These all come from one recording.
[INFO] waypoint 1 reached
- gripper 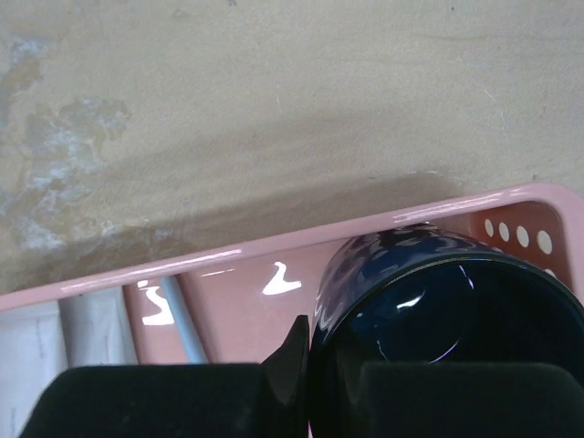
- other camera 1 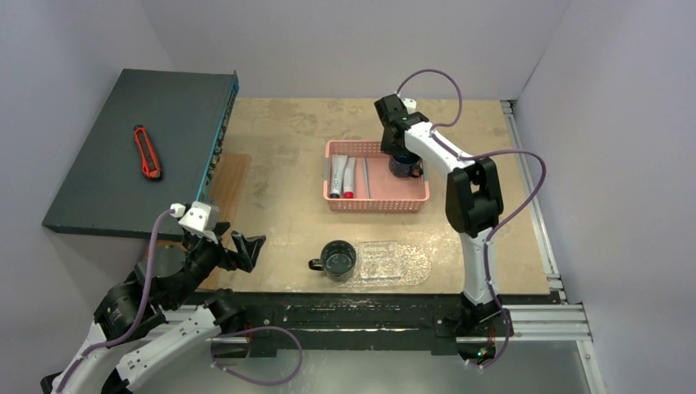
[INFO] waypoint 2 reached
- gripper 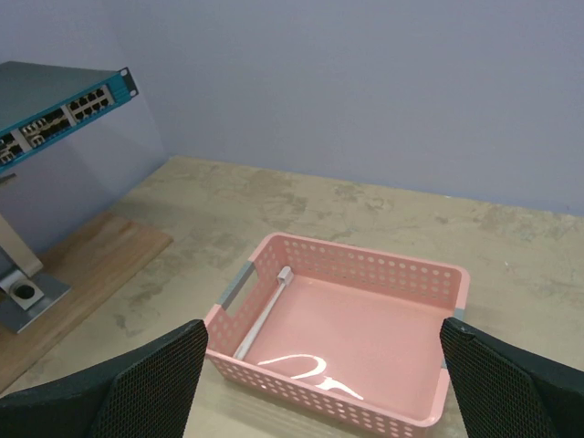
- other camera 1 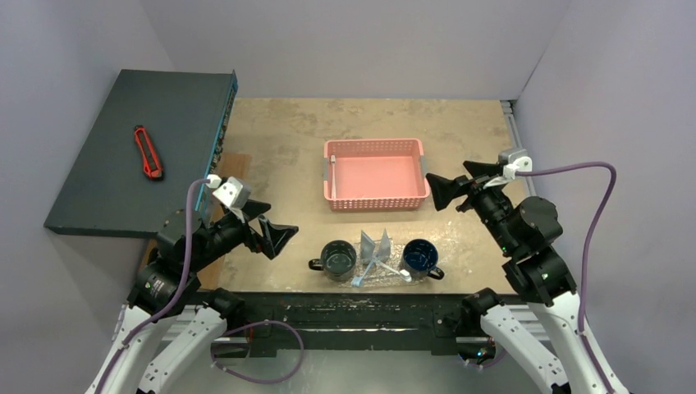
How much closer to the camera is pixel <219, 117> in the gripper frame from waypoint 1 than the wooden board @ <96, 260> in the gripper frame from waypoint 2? 0.549 m
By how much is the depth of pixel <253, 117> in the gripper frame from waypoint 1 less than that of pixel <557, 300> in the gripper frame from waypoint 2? 0.292 m
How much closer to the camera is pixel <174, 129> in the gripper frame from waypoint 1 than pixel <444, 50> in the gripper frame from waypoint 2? 0.358 m
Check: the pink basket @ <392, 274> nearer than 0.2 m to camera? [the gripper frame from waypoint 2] no
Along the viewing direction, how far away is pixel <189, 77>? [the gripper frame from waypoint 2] 0.876 m
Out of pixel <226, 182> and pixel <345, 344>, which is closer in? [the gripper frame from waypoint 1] pixel <345, 344>
